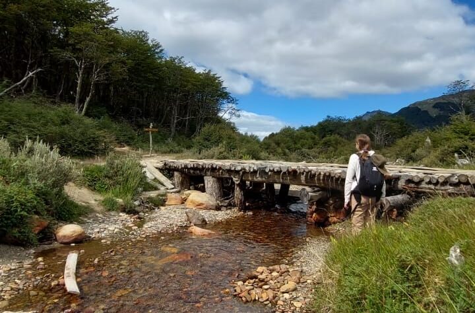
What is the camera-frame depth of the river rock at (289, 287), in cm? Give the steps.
Edge pixels: (279, 289), (296, 284)
True size parallel to the image plane ≈ 23.6 cm
Apparent size = √((296 - 279)² + (289 - 284)²) = 18 px
Focal length ≈ 300 px
Distance = focal length · true size / apparent size = 300 · 23.6 / 18 = 393.3 cm
